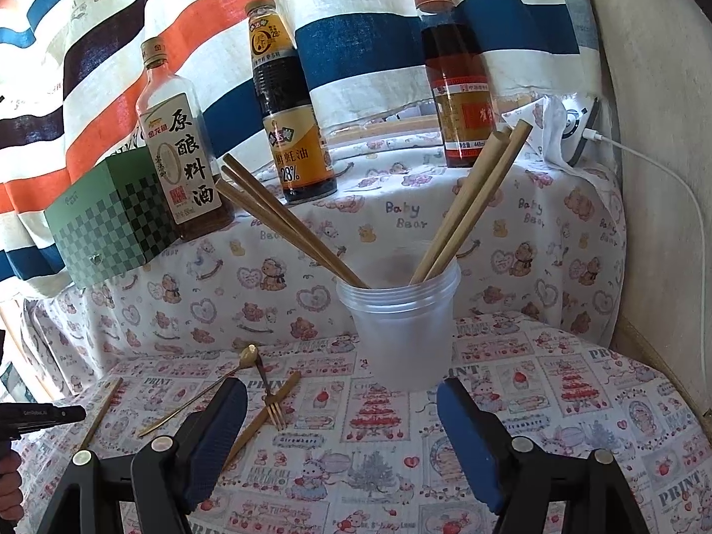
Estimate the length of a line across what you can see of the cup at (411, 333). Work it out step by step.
True size ≈ 12.9 cm
Edge pixels: (391, 253), (425, 389)
Size in the image = √((425 − 391)² + (389 − 253)²) = 140 px
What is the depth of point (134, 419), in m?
0.283
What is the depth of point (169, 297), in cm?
33.4
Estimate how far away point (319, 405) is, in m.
0.262
